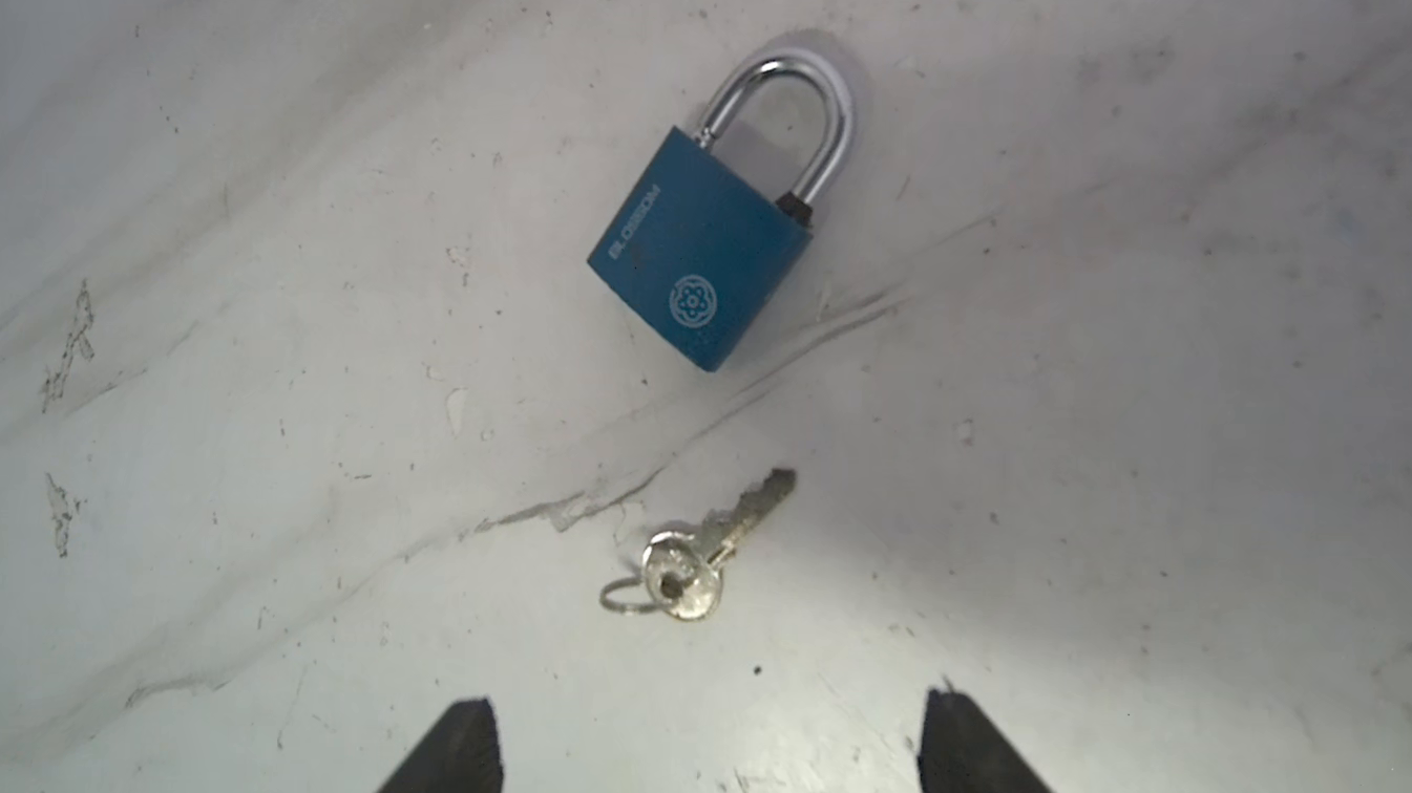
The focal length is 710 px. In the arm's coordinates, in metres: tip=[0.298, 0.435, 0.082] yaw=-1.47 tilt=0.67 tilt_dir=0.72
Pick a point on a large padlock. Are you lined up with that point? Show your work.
Large padlock: pixel (696, 250)
Spot straight below the gripper: (813, 601)
Gap right in the picture ≈ -0.019 m
Gap up in the picture ≈ 0.069 m
Picture right, in the arm's axes = (cos(yaw), sin(yaw)) = (cos(-1.47), sin(-1.47)) = (0.101, -0.995)
Picture up, in the arm's axes = (-sin(yaw), cos(yaw)) = (0.995, 0.101)
Move = gap right × picture right + gap up × picture up = -0.019 × (0.101, -0.995) + 0.069 × (0.995, 0.101) = (0.067, 0.026) m
New position = tip + move = (0.298, 0.435) + (0.067, 0.026) = (0.365, 0.461) m
Length of the move = √(0.067² + 0.026²) = 0.072 m
Lined up (within 0.02 m)? 0.072 ≥ 0.02, so no
